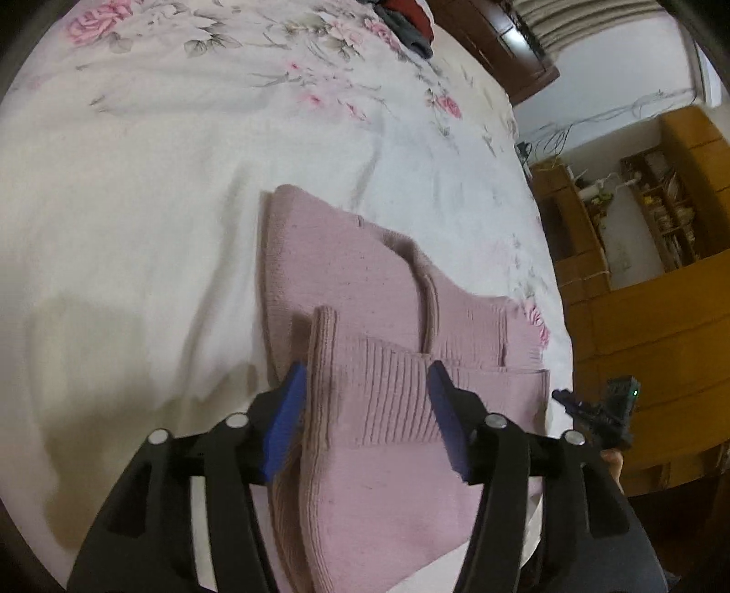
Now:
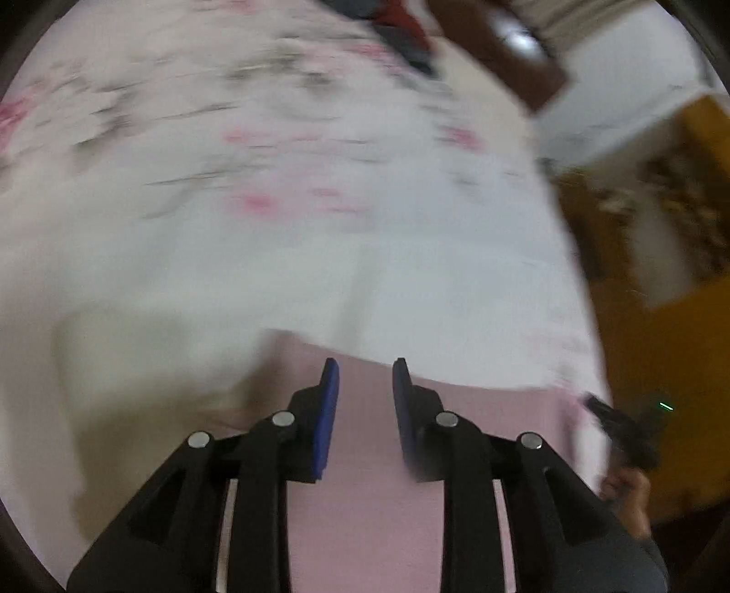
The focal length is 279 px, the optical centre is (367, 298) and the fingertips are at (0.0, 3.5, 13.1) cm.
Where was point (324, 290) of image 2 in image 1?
[349, 154]
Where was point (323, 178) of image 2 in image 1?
[349, 99]
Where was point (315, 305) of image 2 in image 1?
[343, 159]
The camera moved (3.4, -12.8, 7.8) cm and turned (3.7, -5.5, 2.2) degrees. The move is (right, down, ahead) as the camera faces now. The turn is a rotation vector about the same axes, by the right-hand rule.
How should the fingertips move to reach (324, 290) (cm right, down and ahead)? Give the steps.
Same point in image 1: (349, 154)
Lens distortion: too large to triangulate
Depth: about 19.8 cm
Right of the camera = (x - centre x) * depth / focal length = (324 - 367) * 19.8 / 279 = -3.1 cm
Down from the camera = (y - centre y) * depth / focal length = (290 - 298) * 19.8 / 279 = -0.6 cm
From the fingertips = (right, down, depth) - fingertips = (-3.1, -0.6, 19.8) - (0.0, 3.5, 13.1) = (-3.1, -4.1, 6.7) cm
Between the fingers? no
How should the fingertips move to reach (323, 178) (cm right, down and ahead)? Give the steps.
Same point in image 1: (349, 99)
Lens distortion: too large to triangulate
Depth: about 23.1 cm
Right of the camera: about -3.9 cm
Down from the camera: about -10.7 cm
From the fingertips = (right, down, depth) - fingertips = (-3.9, -10.7, 23.1) - (0.0, 3.5, 13.1) = (-3.9, -14.2, 10.0) cm
Between the fingers? no
